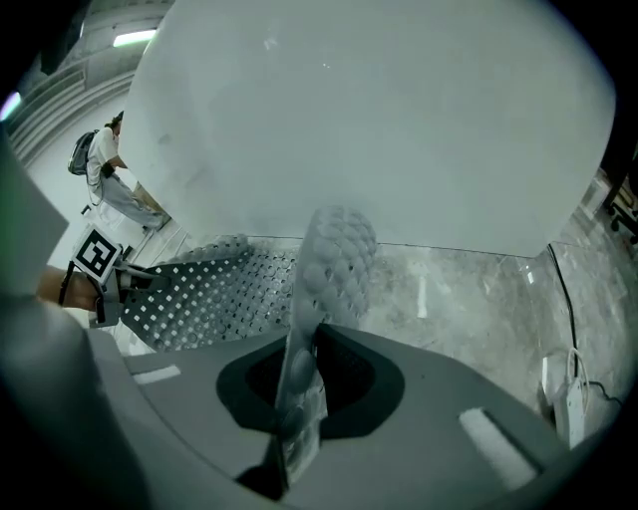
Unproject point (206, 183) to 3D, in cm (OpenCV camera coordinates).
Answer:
(-31.4, -18.8, 34.6)

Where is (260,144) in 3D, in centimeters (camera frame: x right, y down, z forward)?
(-10.5, -19.2, 23.1)

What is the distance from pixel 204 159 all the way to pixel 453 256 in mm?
604

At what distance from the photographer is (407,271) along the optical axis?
0.873 feet

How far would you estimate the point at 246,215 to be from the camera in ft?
1.323

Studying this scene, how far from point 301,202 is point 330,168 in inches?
3.98

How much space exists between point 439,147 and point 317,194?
216mm

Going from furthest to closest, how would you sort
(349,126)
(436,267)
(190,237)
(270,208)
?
(190,237) → (270,208) → (436,267) → (349,126)

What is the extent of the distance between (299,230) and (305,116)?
251 millimetres

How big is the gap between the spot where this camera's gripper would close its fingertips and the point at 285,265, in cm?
25.3

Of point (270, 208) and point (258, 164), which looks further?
point (270, 208)

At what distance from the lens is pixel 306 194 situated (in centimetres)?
29.0

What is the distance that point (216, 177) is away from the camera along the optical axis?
0.319 m

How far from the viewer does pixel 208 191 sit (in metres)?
0.372

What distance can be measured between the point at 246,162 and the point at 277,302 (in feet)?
0.976

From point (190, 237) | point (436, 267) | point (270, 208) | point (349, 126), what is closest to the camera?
point (349, 126)

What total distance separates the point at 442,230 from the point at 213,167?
1.708 feet

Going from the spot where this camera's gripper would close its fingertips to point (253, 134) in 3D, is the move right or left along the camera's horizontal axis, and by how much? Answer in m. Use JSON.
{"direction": "left", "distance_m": 0.109}

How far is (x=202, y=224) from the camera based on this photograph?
0.541 metres

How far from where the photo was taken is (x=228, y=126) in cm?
20.9

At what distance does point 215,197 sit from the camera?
1.264 feet

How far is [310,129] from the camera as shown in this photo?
7.57 inches

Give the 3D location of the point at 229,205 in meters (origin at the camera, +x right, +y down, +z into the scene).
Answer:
(-0.260, -0.131, 0.394)

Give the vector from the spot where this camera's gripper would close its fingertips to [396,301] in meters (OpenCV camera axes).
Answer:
(0.141, 0.035, 0.130)

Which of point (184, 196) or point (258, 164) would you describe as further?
point (184, 196)

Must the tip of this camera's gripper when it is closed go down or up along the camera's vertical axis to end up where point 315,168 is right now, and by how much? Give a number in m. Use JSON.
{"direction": "up", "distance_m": 0.194}

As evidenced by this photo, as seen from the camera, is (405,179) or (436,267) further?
(436,267)
